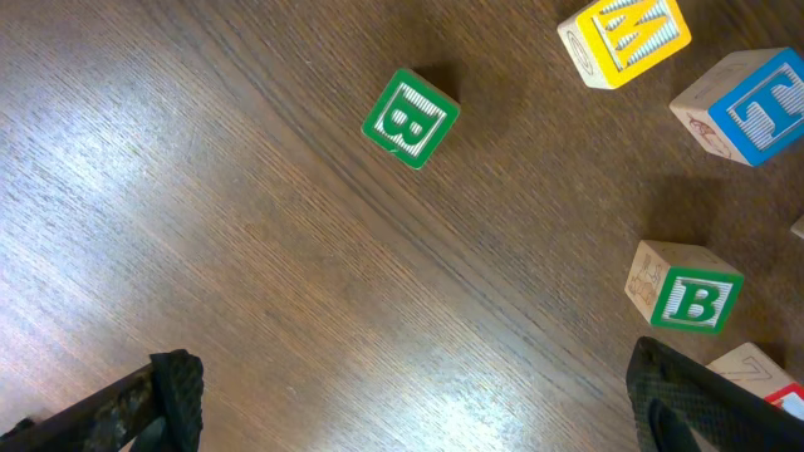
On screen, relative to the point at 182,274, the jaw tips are lower.
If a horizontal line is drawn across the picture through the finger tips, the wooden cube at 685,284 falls above it.
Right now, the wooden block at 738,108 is 15.3 cm from the gripper tips.
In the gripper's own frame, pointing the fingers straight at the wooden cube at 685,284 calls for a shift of 12.1 cm to the right and 2.5 cm down.
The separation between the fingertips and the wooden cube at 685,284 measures 14.3 cm.
